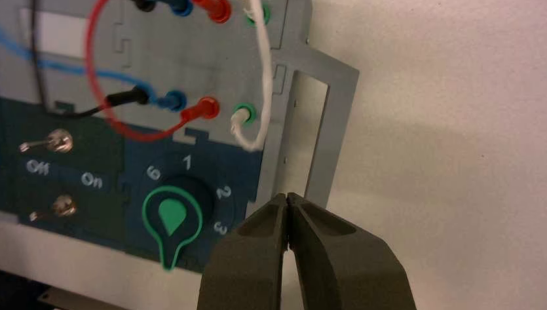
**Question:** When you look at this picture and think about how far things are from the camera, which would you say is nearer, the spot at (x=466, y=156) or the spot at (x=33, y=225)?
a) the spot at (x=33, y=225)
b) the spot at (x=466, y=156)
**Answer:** b

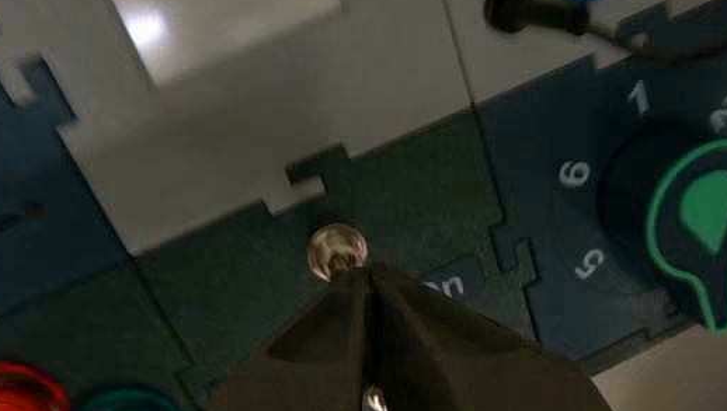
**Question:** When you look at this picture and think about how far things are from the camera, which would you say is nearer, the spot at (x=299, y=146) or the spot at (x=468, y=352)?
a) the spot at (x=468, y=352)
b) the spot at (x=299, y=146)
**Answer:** a

